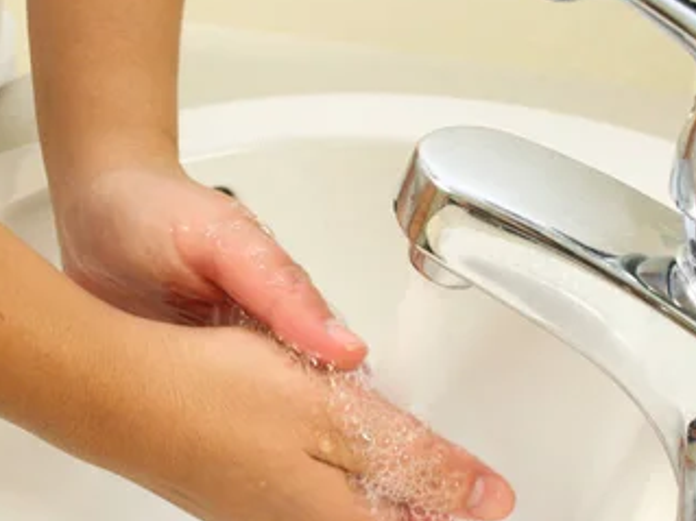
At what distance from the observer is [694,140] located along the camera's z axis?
0.31 metres

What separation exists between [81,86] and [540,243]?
220 millimetres

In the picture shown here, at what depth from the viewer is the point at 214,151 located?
0.55 metres

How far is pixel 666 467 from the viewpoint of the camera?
0.41 metres

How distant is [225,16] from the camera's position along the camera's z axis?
1.06m

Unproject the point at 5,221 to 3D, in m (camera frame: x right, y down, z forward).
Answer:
(-0.15, -0.02, 0.53)

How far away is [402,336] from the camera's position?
19.7 inches

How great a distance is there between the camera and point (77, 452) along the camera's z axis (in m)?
0.36

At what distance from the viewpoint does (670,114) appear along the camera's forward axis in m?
0.61

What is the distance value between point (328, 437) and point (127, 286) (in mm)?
120

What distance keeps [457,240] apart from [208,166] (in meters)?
0.22

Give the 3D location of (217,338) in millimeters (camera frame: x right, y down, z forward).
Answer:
(-41, 25, 388)

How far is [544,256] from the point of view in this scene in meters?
0.35

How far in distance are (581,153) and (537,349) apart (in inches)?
3.4

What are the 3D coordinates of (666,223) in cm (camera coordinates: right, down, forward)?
(9, -1, 35)

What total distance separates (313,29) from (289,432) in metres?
0.71

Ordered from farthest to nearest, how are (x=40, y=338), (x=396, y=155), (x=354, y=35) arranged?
(x=354, y=35) → (x=396, y=155) → (x=40, y=338)

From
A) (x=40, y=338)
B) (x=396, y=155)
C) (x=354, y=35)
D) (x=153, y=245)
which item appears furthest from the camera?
(x=354, y=35)

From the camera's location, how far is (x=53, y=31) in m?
0.50

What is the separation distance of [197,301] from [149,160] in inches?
2.3

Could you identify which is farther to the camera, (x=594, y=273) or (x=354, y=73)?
(x=354, y=73)

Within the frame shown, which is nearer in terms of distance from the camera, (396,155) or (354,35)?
(396,155)

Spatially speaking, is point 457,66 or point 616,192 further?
point 457,66
